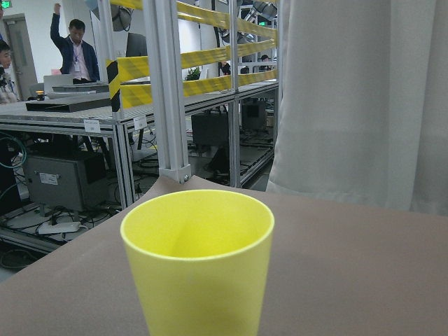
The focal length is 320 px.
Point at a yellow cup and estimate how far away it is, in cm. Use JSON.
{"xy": [198, 244], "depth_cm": 21.2}
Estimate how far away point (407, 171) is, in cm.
80.5
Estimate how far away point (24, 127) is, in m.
1.47
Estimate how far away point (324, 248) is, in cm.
30.2
